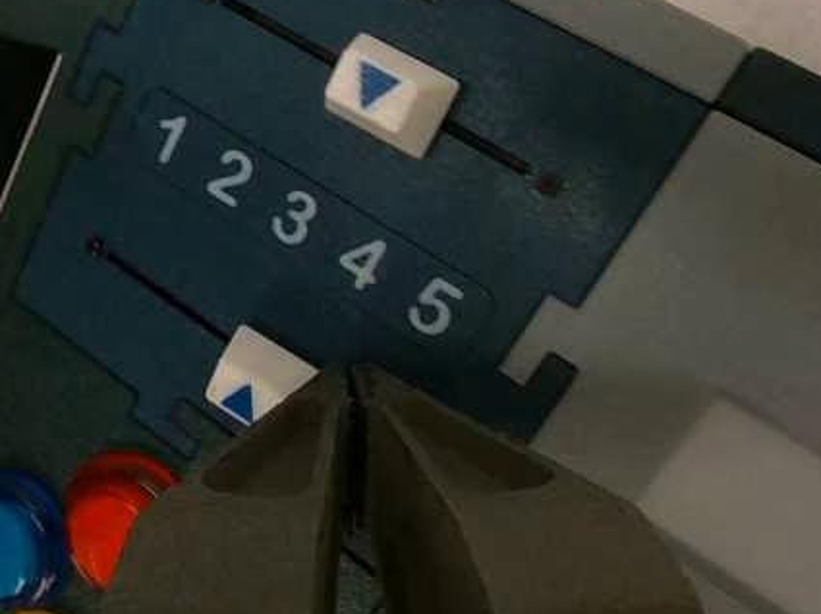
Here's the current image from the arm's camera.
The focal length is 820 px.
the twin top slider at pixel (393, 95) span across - 14 mm
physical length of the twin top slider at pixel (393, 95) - 19 mm
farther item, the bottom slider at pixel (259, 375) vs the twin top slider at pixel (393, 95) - the bottom slider
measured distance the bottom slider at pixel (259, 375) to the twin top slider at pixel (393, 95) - 58 mm
